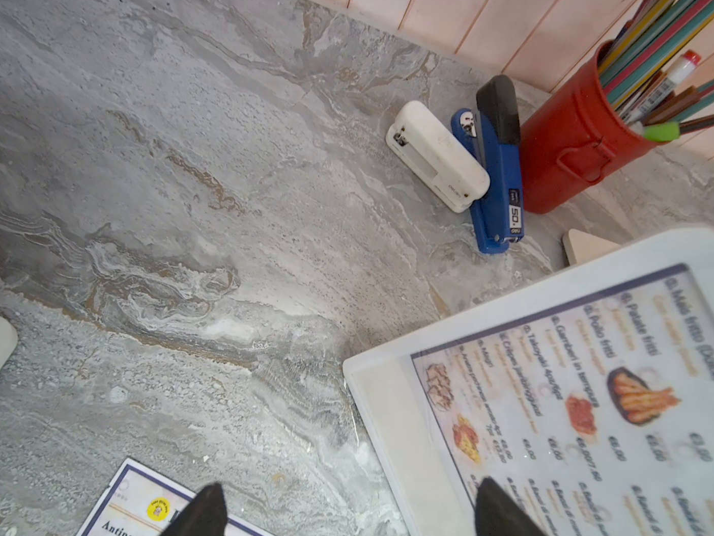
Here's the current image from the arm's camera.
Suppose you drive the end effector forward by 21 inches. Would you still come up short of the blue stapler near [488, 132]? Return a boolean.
false

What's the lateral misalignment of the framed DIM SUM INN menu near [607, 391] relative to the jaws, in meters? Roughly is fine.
0.10 meters right

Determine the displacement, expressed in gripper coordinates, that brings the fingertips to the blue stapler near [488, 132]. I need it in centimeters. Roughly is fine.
13 centimeters right, 8 centimeters up, 29 centimeters forward

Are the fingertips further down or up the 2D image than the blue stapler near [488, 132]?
down

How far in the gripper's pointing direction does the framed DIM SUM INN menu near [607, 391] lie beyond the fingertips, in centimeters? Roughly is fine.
4 centimeters

